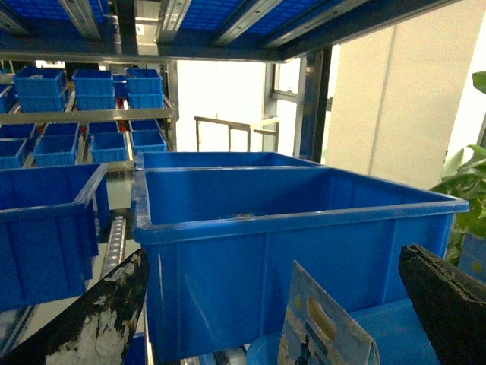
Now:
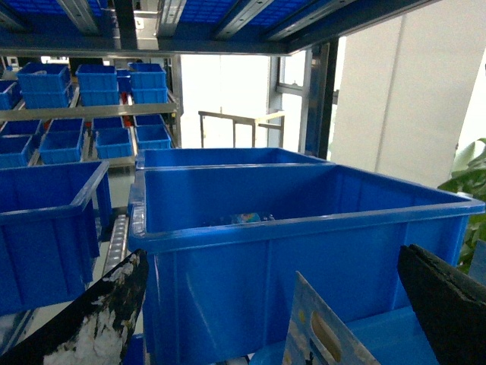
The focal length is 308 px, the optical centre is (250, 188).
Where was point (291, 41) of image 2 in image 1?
[286, 49]
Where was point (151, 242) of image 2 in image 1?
[156, 233]
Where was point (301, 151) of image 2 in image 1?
[295, 155]
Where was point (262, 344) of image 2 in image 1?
[259, 334]
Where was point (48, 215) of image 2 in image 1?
[51, 212]
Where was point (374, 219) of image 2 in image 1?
[365, 215]
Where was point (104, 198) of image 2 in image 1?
[102, 200]
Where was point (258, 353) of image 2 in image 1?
[255, 342]
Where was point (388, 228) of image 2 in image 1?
[378, 224]
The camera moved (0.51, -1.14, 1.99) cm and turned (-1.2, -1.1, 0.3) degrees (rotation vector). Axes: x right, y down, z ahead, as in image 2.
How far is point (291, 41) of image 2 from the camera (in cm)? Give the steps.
In image 1: (286, 49)
Lens distortion: small
With the camera's turn undone = (286, 49) rotated by (1.2, 1.1, -0.3) degrees = (292, 41)
Shift in x = 292 - 291 = 1 px, too small to triangulate
Estimated depth ≈ 85.3 cm
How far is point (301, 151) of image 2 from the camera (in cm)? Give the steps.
In image 1: (295, 155)
Lens distortion: small
With the camera's turn undone = (295, 155) rotated by (1.2, 1.1, -0.3) degrees = (301, 148)
Shift in y = 148 - 151 = -3 px, too small to triangulate
Estimated depth ≈ 99.9 cm
